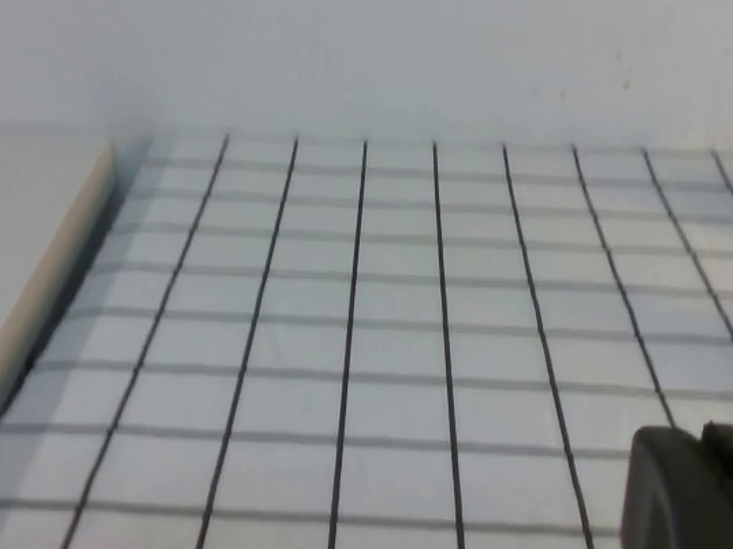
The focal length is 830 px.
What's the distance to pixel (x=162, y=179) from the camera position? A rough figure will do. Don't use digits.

twenty-two inches

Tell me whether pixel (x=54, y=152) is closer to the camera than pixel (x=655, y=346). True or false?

false

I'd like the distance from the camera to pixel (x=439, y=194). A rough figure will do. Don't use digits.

twenty-two inches

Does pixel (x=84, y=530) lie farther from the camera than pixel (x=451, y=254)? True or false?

false

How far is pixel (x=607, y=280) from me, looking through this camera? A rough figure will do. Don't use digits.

nineteen inches

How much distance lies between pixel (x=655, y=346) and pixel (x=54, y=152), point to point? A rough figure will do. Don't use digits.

seventeen inches

